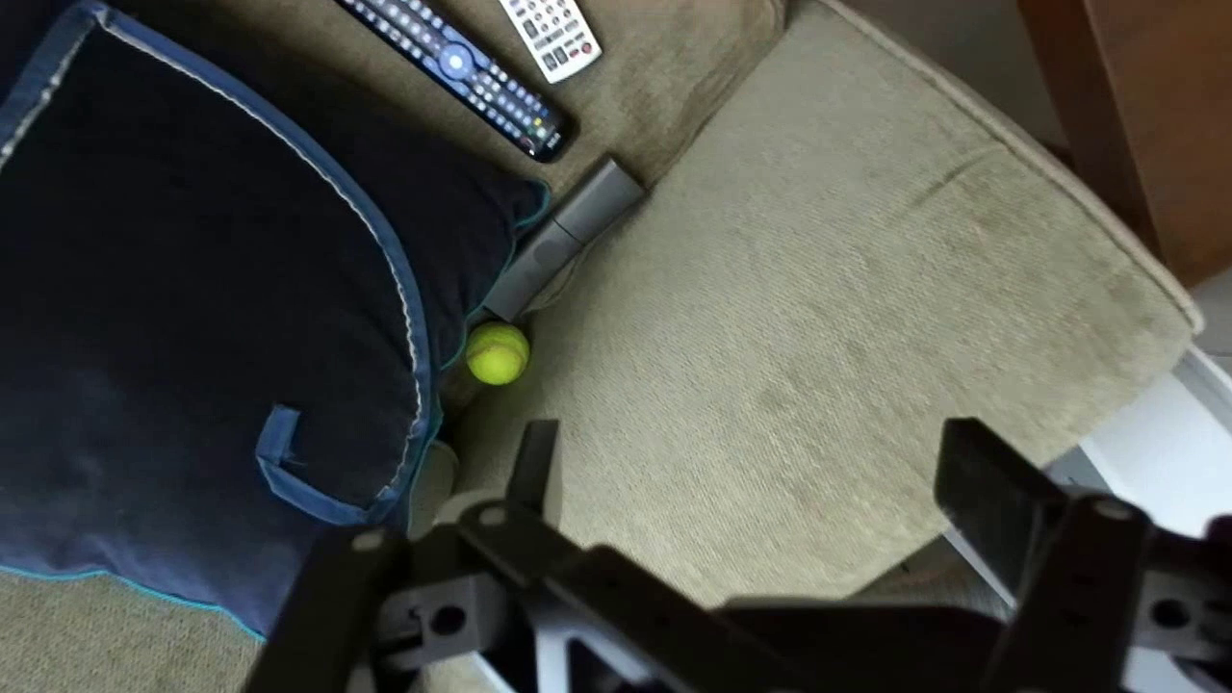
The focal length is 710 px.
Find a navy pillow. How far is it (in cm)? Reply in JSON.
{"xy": [245, 275], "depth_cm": 43.6}
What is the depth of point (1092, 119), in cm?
51.5
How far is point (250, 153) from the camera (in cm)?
45.7
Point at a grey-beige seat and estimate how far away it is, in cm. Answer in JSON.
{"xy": [866, 280], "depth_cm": 45.2}
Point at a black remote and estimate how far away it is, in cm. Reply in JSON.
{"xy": [524, 116], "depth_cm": 58.3}
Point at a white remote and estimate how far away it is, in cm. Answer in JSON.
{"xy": [553, 30], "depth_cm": 56.0}
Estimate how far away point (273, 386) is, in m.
0.440
